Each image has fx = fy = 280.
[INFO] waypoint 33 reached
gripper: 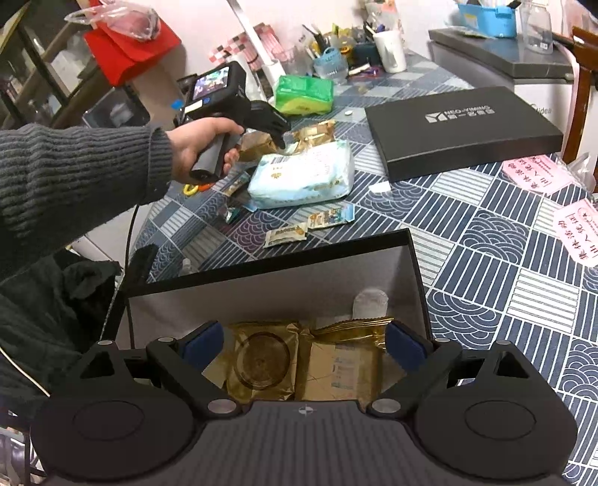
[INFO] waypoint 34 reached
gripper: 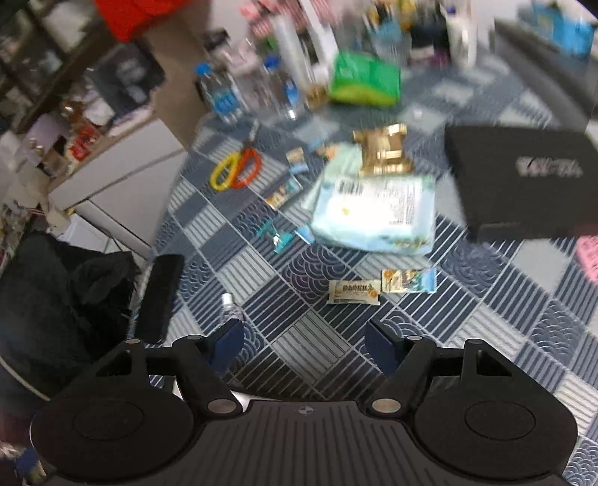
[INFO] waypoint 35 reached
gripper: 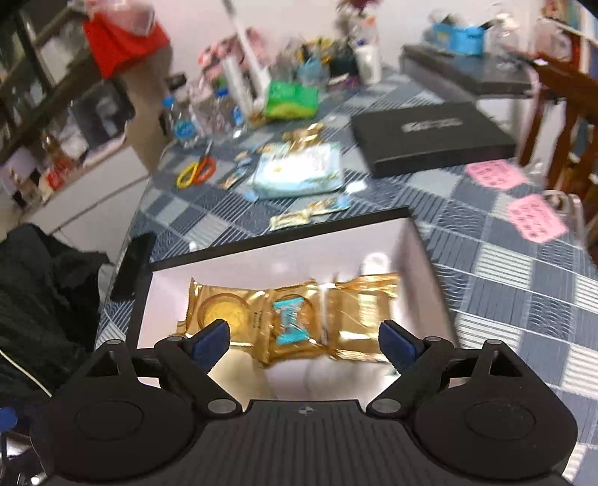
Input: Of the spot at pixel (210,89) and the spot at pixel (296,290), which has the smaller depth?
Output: spot at pixel (296,290)
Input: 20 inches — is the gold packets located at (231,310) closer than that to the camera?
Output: yes
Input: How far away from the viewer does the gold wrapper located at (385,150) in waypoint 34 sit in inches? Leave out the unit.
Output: 15.1
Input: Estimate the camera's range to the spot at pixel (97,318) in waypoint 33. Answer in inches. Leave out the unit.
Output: 21.4
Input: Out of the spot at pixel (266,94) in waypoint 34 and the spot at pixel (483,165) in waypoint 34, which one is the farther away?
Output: spot at pixel (266,94) in waypoint 34
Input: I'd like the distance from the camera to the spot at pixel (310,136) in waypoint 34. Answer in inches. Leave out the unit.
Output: 19.9
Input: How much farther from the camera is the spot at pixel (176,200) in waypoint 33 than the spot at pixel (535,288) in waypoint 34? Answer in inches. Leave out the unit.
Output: 14.0
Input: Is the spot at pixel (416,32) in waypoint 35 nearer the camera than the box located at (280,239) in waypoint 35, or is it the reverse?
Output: box located at (280,239) in waypoint 35
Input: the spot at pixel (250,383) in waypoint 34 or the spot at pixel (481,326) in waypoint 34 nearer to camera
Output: spot at pixel (481,326) in waypoint 34
